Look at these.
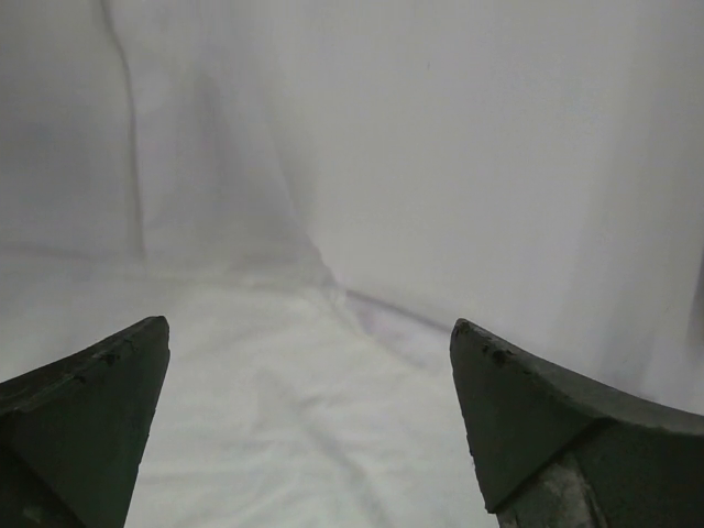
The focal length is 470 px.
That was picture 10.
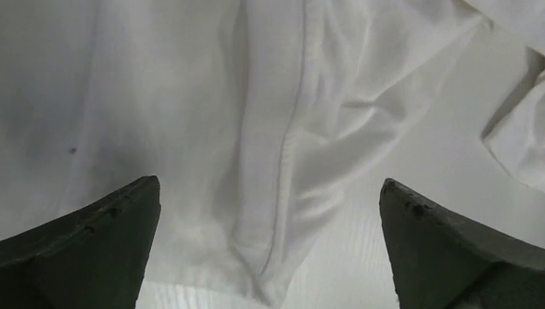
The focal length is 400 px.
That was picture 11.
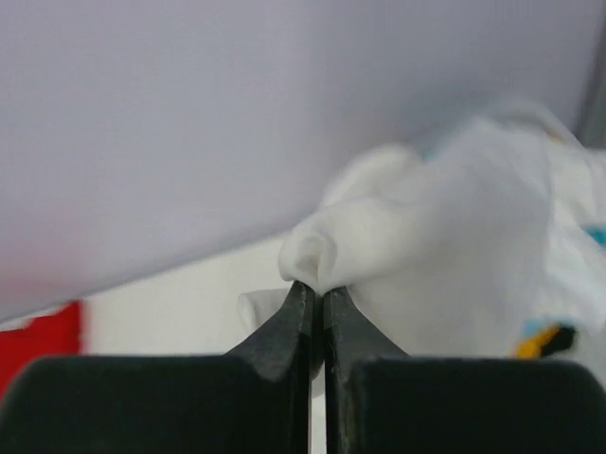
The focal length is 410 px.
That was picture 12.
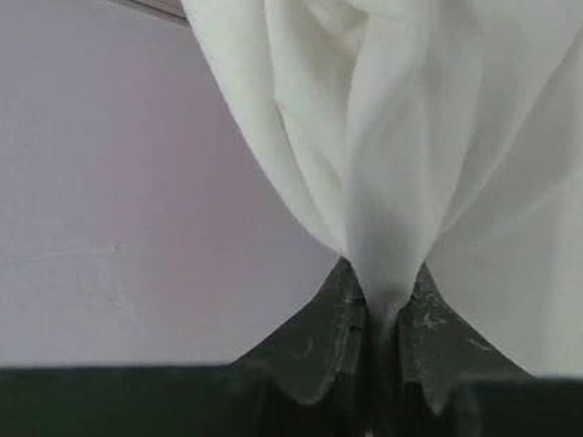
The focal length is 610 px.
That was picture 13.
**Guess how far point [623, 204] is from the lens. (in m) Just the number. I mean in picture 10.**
0.342

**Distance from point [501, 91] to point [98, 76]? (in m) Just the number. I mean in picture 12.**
0.440

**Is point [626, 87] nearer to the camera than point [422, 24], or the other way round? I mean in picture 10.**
point [422, 24]

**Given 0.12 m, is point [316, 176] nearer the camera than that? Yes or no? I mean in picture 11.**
no

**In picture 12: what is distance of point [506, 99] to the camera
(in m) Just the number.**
0.484

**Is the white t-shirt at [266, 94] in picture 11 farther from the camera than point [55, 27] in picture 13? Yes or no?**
no

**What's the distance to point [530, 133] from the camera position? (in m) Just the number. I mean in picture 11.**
0.274

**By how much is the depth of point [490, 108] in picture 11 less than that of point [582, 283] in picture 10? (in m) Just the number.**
0.092

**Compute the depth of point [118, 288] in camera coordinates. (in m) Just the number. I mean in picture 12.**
0.787

